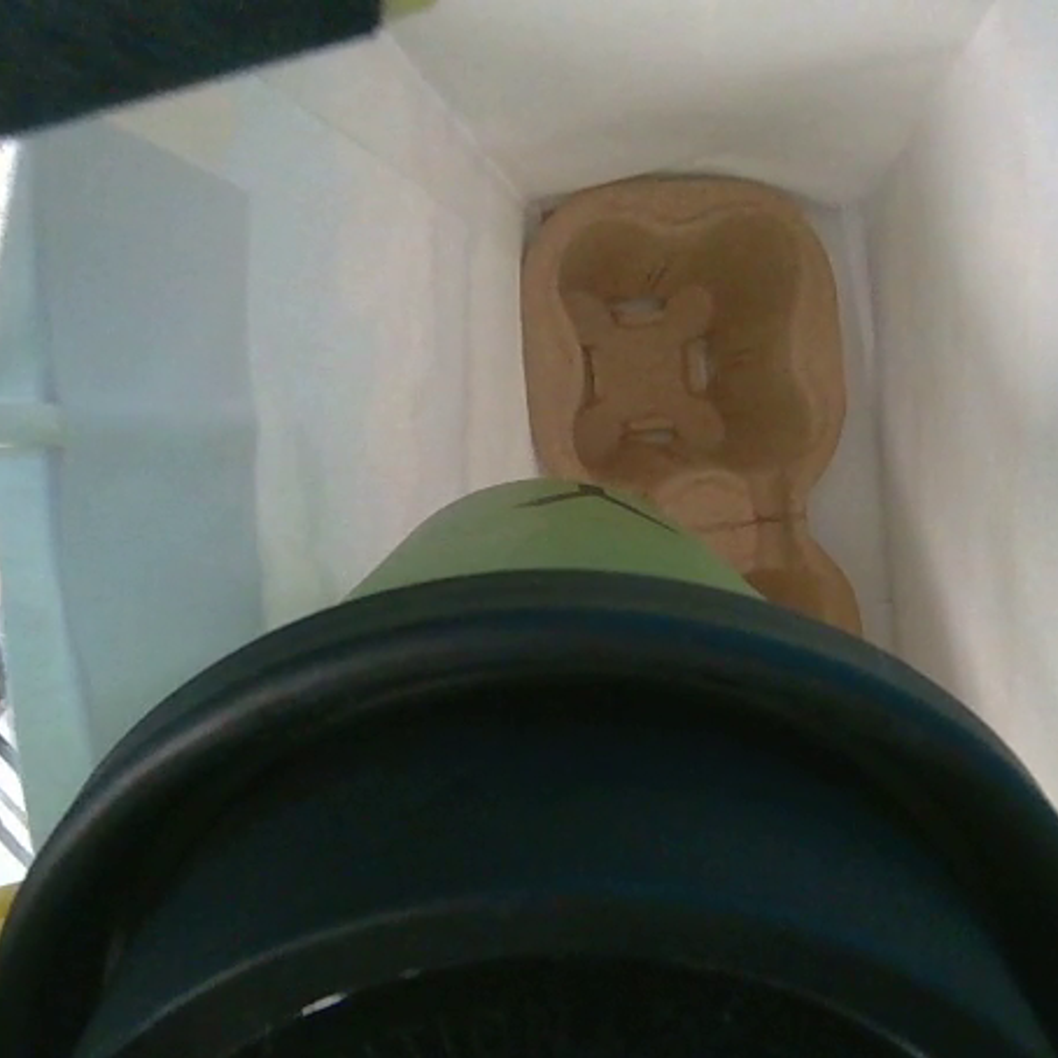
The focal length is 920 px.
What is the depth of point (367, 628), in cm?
6.1
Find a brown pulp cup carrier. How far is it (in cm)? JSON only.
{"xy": [681, 301], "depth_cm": 30.2}
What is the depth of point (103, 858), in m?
0.063
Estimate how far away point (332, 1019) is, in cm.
5.4
